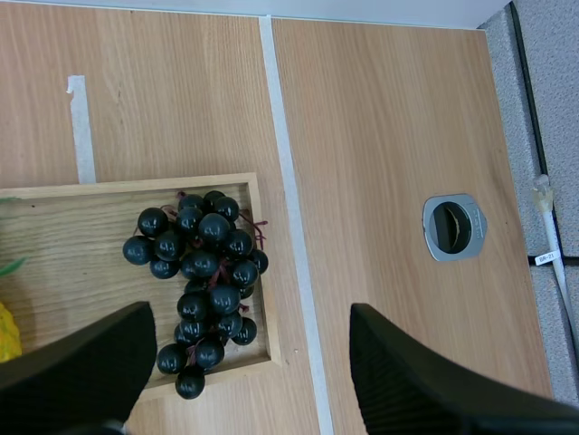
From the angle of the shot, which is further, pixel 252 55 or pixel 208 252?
pixel 252 55

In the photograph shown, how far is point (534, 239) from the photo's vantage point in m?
0.389

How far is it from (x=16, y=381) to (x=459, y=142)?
41.3 centimetres

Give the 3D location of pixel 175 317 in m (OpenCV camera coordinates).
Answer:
(-0.092, 0.076, 0.275)

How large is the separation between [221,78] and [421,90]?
0.694ft

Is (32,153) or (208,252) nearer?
(208,252)

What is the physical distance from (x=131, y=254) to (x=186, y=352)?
0.265 feet

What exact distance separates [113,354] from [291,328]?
0.231m

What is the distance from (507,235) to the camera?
391mm

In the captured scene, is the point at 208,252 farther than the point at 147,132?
No

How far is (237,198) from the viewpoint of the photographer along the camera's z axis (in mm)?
298

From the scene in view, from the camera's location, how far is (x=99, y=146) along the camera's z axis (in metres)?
0.278

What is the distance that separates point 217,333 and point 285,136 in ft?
0.595

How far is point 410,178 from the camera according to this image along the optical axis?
0.360 metres

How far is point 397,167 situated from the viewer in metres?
0.357

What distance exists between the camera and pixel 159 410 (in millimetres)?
272

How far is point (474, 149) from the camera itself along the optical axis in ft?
1.273

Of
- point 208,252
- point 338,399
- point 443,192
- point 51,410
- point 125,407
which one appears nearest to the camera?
point 51,410

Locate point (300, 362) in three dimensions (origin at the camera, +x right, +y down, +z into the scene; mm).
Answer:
(8, 125, 309)

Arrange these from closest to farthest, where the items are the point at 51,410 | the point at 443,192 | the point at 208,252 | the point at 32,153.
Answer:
the point at 51,410, the point at 208,252, the point at 32,153, the point at 443,192

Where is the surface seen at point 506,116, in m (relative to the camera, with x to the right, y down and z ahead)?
(0.247, -0.120, 0.400)

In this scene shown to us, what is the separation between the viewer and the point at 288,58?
332 millimetres

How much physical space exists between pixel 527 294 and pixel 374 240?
0.202 meters
